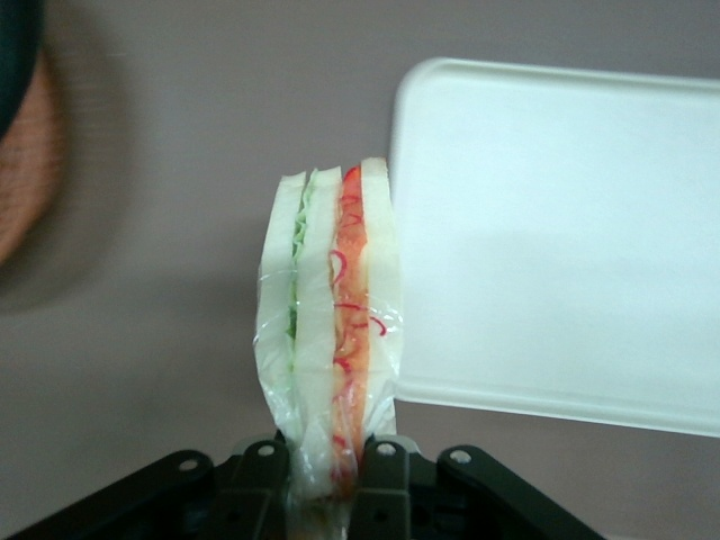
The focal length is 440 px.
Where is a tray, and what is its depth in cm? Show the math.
Position in the image: (564, 237)
Edge pixels: (555, 69), (555, 417)
Size in the image = 417 − 69 = 348 px
Real size ≈ 27.2 cm
Depth = focal length × real size ÷ size in the image = 440 × 27.2 ÷ 348 = 34.4 cm
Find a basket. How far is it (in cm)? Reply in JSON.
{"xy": [23, 169], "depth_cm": 31.1}
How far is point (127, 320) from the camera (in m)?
0.370
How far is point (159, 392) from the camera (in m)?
0.379
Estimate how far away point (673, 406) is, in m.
0.350
